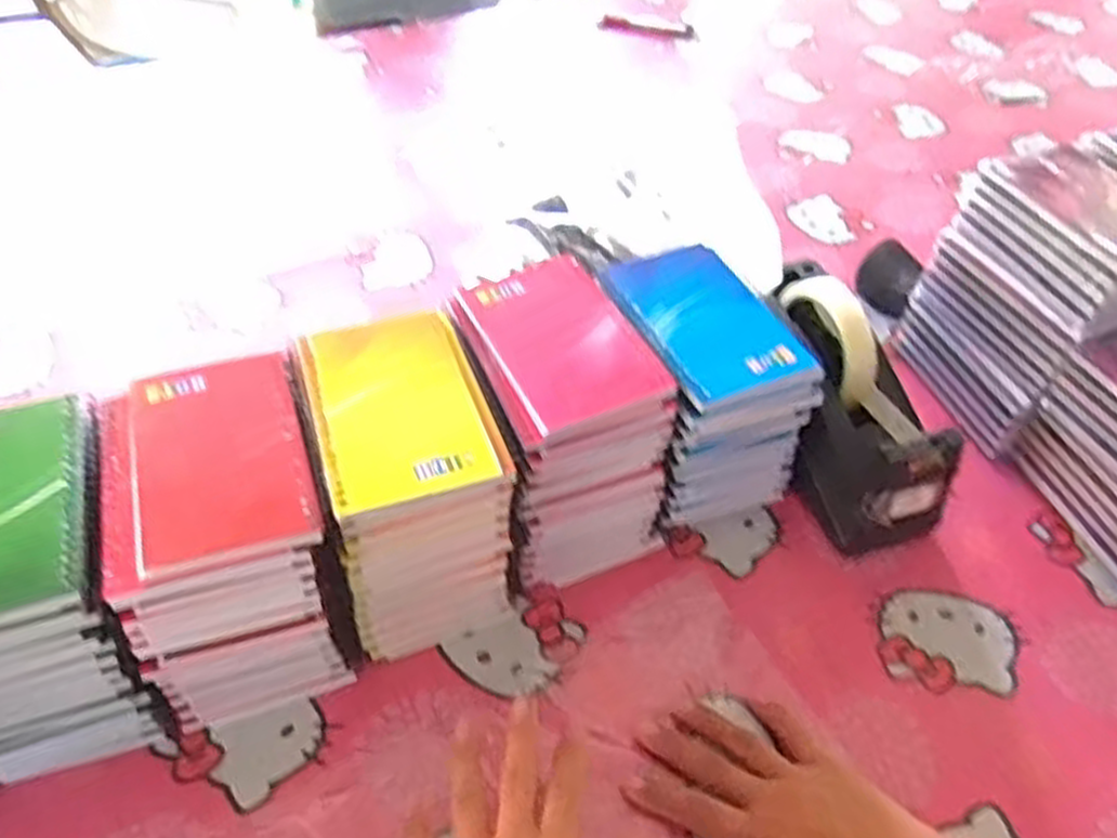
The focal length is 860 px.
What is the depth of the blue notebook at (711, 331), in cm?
53.2
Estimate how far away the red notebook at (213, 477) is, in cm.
43.9
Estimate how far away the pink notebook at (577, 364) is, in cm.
50.5
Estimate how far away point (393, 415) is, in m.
0.454
